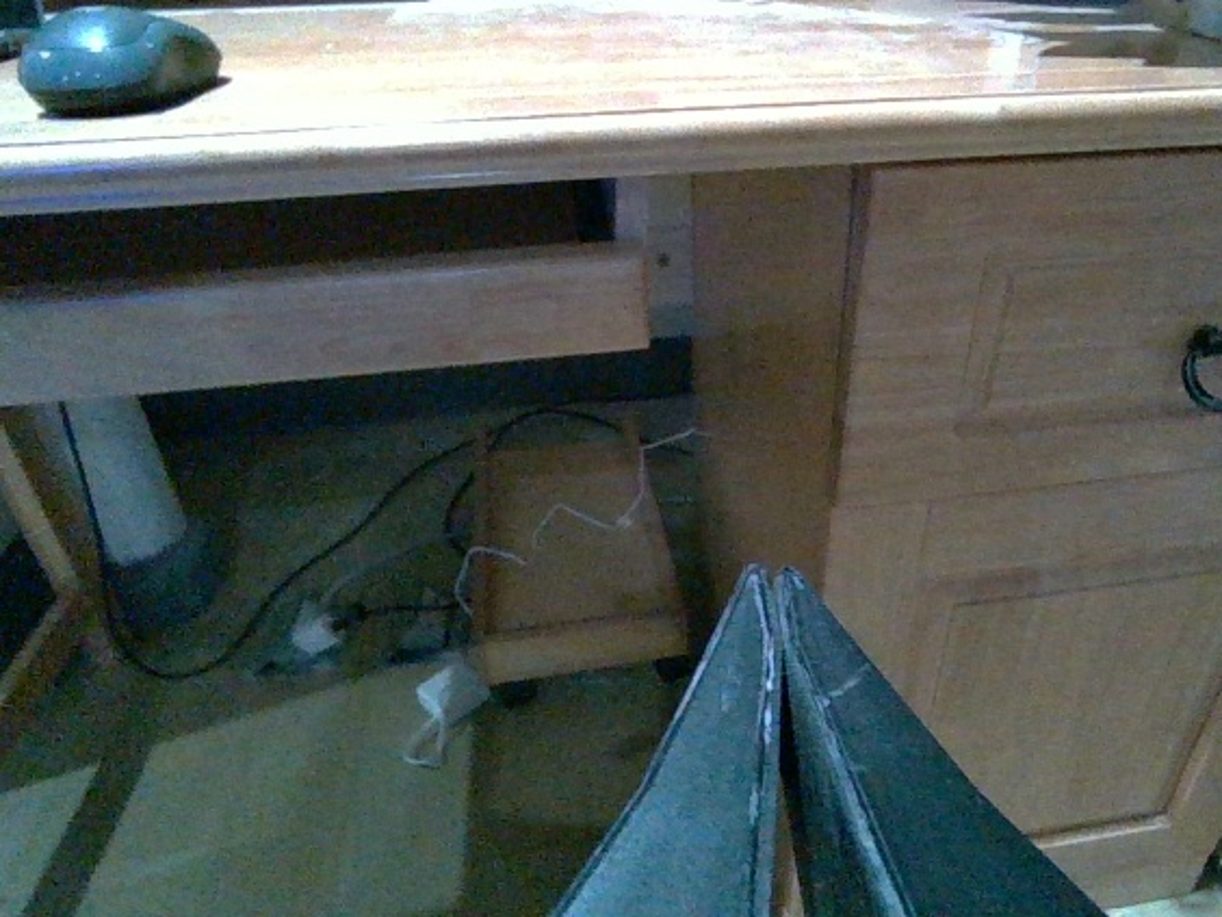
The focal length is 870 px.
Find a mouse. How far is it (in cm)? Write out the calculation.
Pixel: (115, 55)
Edge pixels: (115, 6), (123, 108)
Apparent size = √((123 - 115)² + (108 - 6)²) = 102 px
True size ≈ 4.3 cm
Depth = focal length · true size / apparent size = 870 · 4.3 / 102 = 36.7 cm
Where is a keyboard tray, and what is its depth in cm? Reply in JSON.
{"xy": [328, 321], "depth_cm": 36.8}
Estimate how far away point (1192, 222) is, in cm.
42.6
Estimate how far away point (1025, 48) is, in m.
0.486
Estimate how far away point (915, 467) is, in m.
0.485
